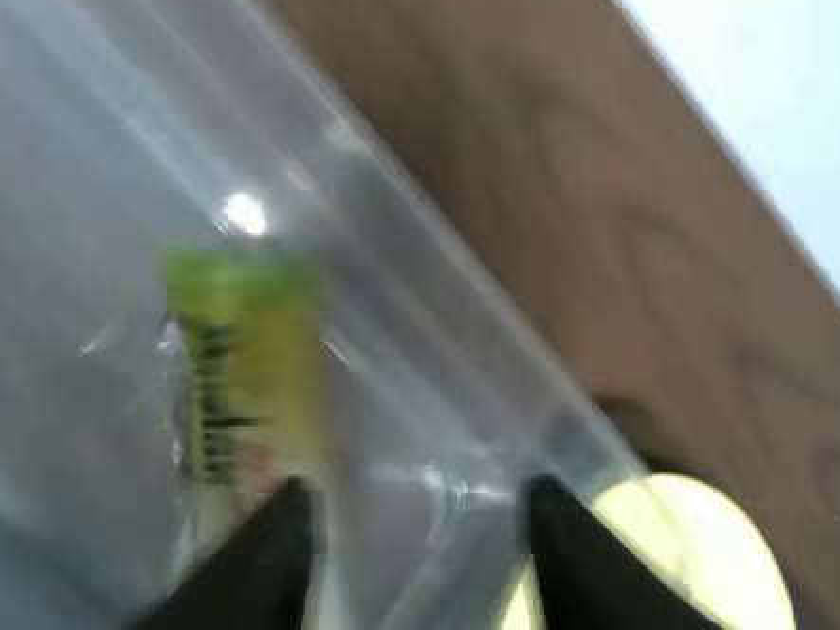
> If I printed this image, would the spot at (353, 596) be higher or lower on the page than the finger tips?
In the image, the spot at (353, 596) appears lower than the finger tips.
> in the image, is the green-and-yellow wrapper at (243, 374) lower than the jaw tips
No.
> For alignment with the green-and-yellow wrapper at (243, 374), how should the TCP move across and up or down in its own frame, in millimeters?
Shift 58 millimeters left and 47 millimeters down.
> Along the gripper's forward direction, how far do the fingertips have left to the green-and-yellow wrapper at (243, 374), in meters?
Still 0.107 meters.
